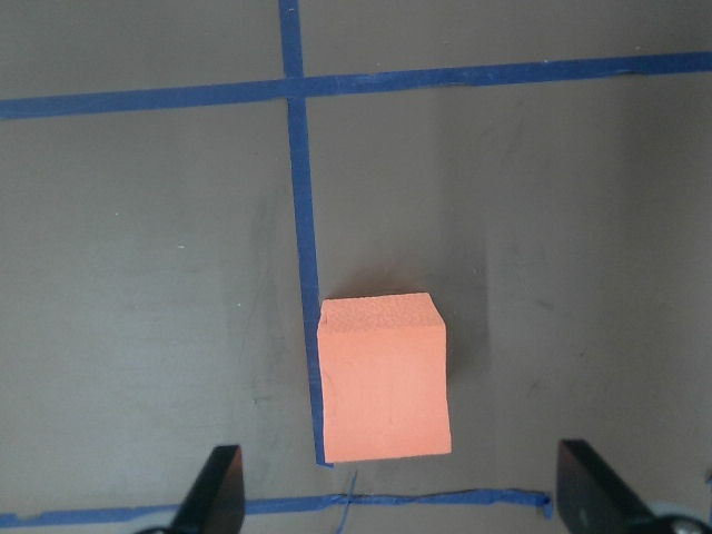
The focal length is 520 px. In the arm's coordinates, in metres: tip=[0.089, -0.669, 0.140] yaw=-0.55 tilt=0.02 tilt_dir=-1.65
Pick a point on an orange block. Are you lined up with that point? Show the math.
Orange block: at (382, 344)
Going straight down, the gripper lands at: (383, 373)
Offset right in the image: about 0.000 m
Offset up in the image: about 0.014 m
Image right, in the arm's axes = (cos(yaw), sin(yaw)) = (cos(-0.55), sin(-0.55)) = (0.853, -0.523)
Image up, in the arm's axes = (-sin(yaw), cos(yaw)) = (0.523, 0.853)
Move = offset right * image right + offset up * image up = 0.000 * (0.853, -0.523) + 0.014 * (0.523, 0.853) = (0.007, 0.012) m
Goal = tip + move = (0.089, -0.669) + (0.007, 0.012) = (0.096, -0.657) m
Length of the move = sqrt(0.007^2 + 0.012^2) = 0.014 m
Lined up (within 0.02 m)? 0.014 < 0.02, so yes
